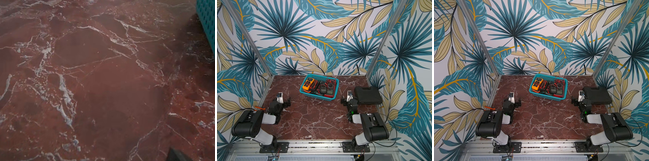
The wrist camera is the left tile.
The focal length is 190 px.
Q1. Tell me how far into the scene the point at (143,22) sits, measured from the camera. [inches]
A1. 12.5 inches.

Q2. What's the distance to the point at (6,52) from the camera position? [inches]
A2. 9.8 inches.

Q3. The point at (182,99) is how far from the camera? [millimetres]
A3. 234 millimetres.

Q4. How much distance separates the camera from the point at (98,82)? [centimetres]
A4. 23.5 centimetres.

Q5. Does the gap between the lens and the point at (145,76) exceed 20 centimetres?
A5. Yes.

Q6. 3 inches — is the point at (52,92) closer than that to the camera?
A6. No.

